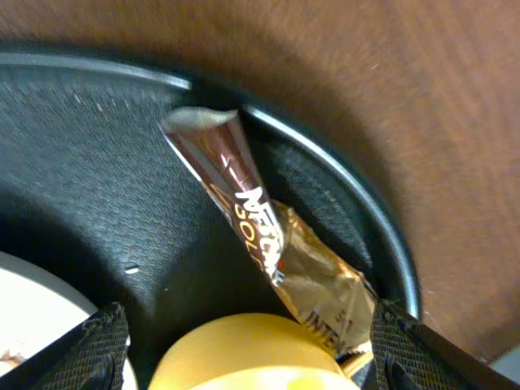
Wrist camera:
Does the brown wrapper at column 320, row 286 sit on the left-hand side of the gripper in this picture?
nope
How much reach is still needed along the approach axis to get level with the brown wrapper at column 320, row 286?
5.7 centimetres along the approach axis.
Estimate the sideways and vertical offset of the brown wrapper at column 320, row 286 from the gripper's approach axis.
You'd move 3.2 centimetres to the right and 3.7 centimetres down.
